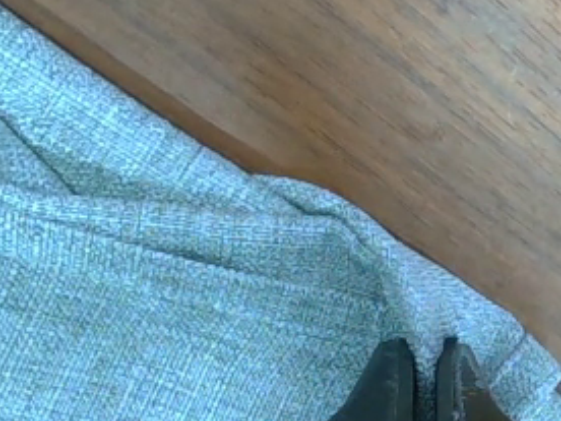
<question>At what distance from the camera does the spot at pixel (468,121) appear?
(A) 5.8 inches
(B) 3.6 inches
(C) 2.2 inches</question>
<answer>A</answer>
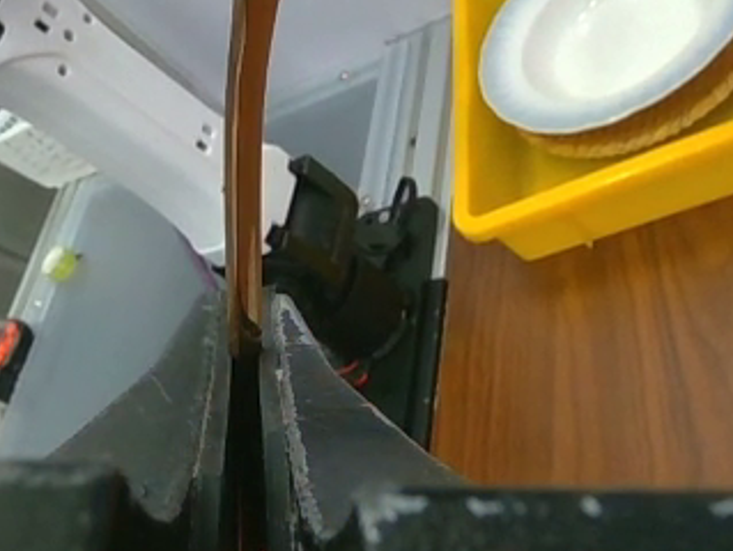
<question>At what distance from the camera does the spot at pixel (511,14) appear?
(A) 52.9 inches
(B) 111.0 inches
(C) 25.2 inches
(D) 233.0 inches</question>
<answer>C</answer>
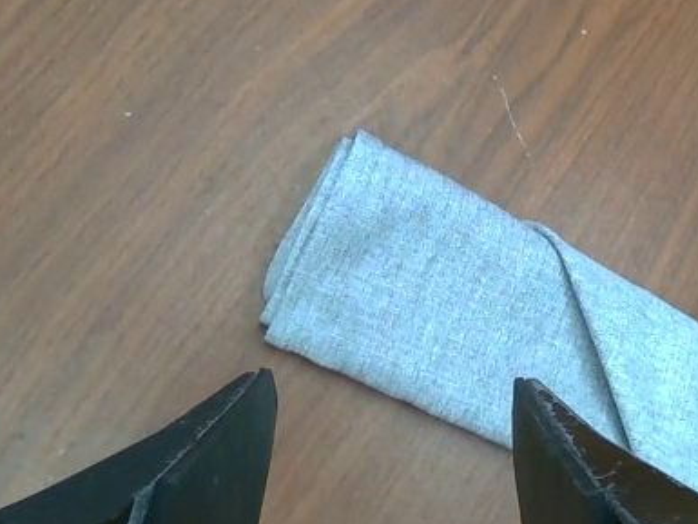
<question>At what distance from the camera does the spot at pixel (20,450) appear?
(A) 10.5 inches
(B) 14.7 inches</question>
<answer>A</answer>
